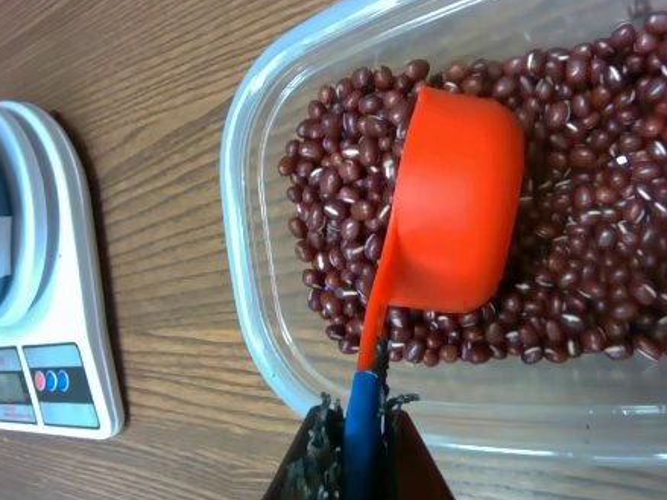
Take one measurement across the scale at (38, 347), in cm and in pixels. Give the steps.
Real size ≈ 21.2 cm
Edge pixels: (2, 103), (54, 433)
Size in pixels = sqrt((54 - 2)^2 + (433 - 103)^2) = 334 px
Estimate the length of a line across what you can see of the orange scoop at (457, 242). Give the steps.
Real size ≈ 3.0 cm
Edge pixels: (390, 227), (507, 254)
Size in pixels = sqrt((507 - 390)^2 + (254 - 227)^2) = 120 px
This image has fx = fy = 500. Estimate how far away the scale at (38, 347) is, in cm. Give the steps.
Depth = focal length * real size / size in pixels = 500 * 21.2 / 334 = 31.7 cm
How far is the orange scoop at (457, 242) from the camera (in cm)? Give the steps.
Depth = focal length * real size / size in pixels = 500 * 3.0 / 120 = 12.5 cm
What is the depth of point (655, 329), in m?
0.13
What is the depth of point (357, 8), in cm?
12.1
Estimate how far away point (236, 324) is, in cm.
25.5
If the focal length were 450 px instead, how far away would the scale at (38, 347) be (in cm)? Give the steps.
Depth = focal length * real size / size in pixels = 450 * 21.2 / 334 = 28.6 cm
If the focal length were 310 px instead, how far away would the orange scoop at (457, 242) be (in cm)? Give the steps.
Depth = focal length * real size / size in pixels = 310 * 3.0 / 120 = 7.8 cm
